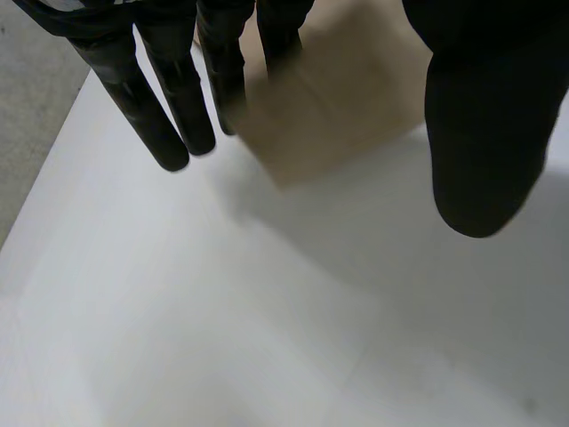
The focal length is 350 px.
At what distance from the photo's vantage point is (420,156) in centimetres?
15.1

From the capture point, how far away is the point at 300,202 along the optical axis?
0.570 feet

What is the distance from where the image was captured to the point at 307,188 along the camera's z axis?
6.84 inches
